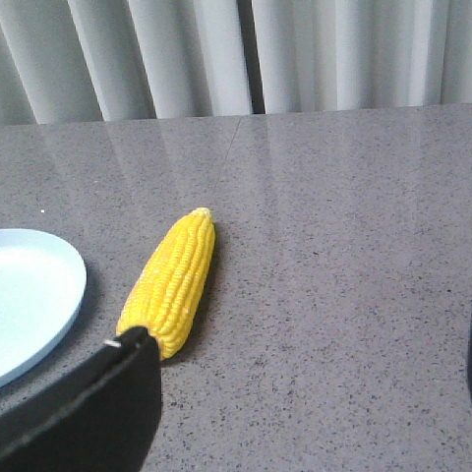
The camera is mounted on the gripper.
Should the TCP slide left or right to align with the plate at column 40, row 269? left
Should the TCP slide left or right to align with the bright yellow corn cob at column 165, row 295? left
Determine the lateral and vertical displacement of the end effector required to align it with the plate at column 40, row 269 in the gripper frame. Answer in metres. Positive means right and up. (-0.252, -0.127)
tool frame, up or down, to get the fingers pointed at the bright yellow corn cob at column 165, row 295 down
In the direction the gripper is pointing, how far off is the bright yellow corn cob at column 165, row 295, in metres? 0.218
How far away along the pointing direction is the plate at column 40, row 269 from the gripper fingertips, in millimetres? 309
